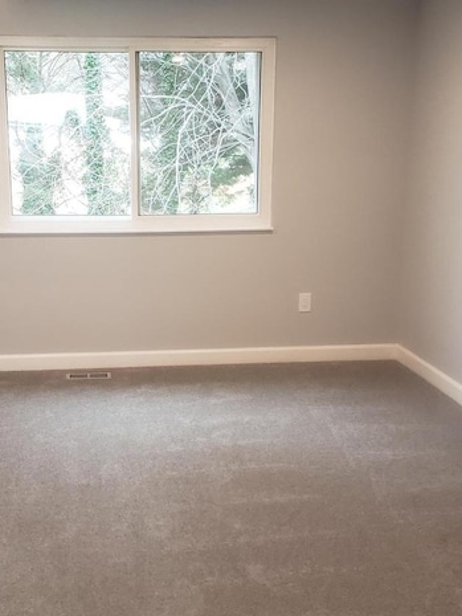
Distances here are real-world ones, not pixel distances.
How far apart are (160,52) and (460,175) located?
1862 mm

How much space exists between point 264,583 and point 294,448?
116cm

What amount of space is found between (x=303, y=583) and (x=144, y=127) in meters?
3.01

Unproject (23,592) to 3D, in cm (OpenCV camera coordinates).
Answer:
(-68, 93, 247)

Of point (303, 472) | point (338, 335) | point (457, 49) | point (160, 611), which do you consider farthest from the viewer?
point (338, 335)

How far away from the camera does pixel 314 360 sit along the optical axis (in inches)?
199

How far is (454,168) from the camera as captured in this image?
14.4 ft

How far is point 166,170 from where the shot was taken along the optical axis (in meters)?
4.78

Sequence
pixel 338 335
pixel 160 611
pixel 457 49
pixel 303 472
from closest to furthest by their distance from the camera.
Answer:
pixel 160 611 → pixel 303 472 → pixel 457 49 → pixel 338 335

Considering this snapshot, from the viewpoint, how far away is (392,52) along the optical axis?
480 cm

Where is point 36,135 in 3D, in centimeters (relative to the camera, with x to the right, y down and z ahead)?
(-117, -103, 462)

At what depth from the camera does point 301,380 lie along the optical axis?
4.68 meters

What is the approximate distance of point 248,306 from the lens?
4.94 meters

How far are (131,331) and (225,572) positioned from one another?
243 cm

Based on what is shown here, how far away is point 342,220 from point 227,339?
1.04 metres

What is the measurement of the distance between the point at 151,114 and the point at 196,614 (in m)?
3.16

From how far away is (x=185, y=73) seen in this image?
4.70 metres

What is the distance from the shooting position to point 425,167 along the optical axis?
15.5ft

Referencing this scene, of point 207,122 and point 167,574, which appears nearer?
point 167,574

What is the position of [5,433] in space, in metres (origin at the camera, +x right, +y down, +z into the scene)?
(-1.12, 0.62, 3.78)

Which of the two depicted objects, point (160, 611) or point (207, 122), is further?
point (207, 122)

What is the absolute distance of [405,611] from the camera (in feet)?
8.01

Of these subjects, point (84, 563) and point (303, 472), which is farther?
point (303, 472)
